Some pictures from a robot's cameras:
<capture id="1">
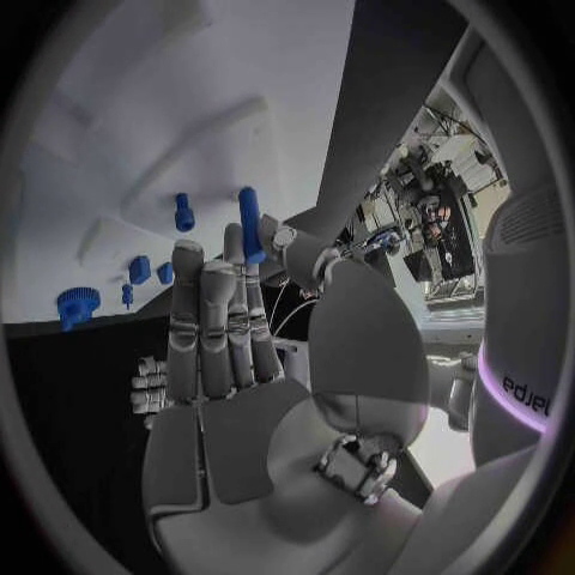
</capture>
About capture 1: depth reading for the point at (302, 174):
5.7 in
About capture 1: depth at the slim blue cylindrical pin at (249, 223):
4.6 in
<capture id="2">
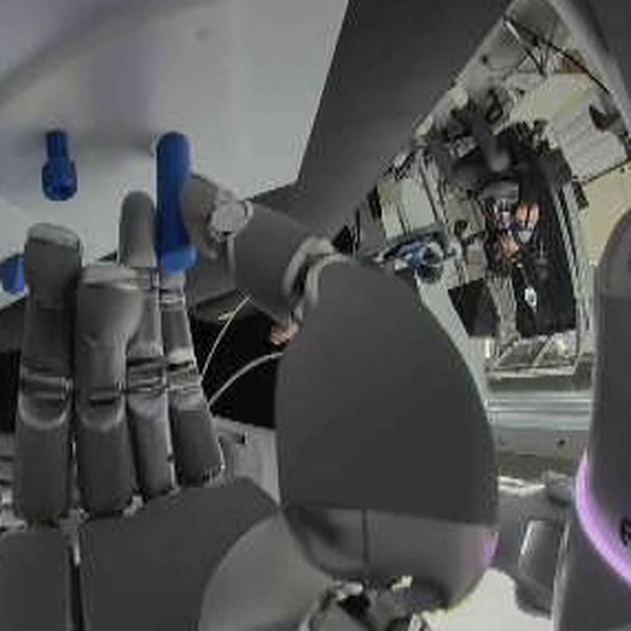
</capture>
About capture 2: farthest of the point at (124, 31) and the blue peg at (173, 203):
The blue peg at (173, 203)
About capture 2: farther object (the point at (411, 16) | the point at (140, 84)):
The point at (411, 16)
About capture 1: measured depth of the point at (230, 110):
2.5 in
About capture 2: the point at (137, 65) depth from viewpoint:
2.9 in
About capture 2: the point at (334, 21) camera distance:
4.0 in
